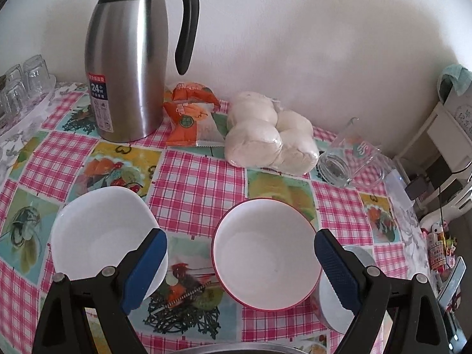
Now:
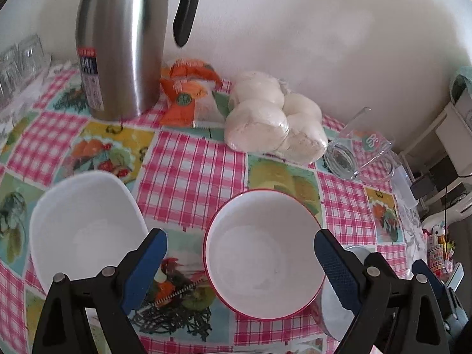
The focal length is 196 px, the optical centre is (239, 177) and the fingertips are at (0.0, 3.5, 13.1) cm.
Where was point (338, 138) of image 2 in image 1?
[330, 148]
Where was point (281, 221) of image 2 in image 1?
[279, 226]
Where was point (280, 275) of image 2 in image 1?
[280, 273]
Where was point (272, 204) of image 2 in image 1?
[271, 211]
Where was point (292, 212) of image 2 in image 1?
[289, 218]
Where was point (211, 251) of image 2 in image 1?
[217, 256]
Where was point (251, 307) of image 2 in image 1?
[255, 301]
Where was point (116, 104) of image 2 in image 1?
[125, 127]
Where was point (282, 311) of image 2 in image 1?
[283, 304]
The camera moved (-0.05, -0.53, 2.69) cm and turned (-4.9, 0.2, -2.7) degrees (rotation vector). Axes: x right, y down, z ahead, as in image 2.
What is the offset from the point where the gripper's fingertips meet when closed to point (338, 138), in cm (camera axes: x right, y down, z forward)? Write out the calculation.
Same point in image 1: (330, 148)
Lens distortion: too large to triangulate
Estimated depth ~ 29.6 cm
Right of the camera ~ 16.8 cm
Down from the camera ~ -6.5 cm
From the fingertips = (right, down, depth) - fingertips = (16.8, -6.5, 29.6) - (0.0, 3.5, 13.1) = (16.8, -10.0, 16.5) cm
Between the fingers? no
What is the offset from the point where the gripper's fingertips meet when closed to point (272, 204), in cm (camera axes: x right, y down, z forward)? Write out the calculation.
Same point in image 1: (271, 211)
Lens distortion: too large to triangulate
Estimated depth ~ 17.9 cm
Right of the camera = (x - centre x) * depth / focal length = (272 - 239) * 17.9 / 196 = 3.0 cm
Down from the camera = (y - centre y) * depth / focal length = (204 - 177) * 17.9 / 196 = 2.5 cm
From the fingertips = (right, down, depth) - fingertips = (3.0, 2.5, 17.9) - (0.0, 3.5, 13.1) = (3.0, -1.0, 4.8) cm
Between the fingers? no
